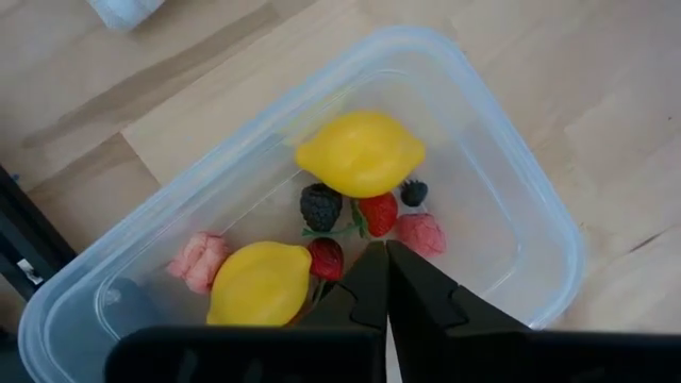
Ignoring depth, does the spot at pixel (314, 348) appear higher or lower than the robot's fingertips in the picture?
In the picture, the spot at pixel (314, 348) appears lower than the robot's fingertips.
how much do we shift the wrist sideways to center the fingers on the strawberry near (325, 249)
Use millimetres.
For the strawberry near (325, 249): 20 millimetres to the left.
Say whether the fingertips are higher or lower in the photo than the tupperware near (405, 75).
The fingertips are lower in the photo.
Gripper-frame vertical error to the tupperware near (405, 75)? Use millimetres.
For the arm to point straight at the tupperware near (405, 75), its up/down shift in the end effector's frame is 53 millimetres up.
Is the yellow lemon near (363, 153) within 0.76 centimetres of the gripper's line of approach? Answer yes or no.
no
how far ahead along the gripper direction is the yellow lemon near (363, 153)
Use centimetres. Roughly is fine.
I'd say 6 centimetres.
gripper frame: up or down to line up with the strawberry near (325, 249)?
For pointing at the strawberry near (325, 249), the required vertical shift in the end effector's frame is down.
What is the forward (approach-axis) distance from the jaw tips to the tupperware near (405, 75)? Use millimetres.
About 115 millimetres.
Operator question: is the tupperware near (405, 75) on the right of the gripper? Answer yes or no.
yes
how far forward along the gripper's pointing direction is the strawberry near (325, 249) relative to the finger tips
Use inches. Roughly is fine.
3 inches.
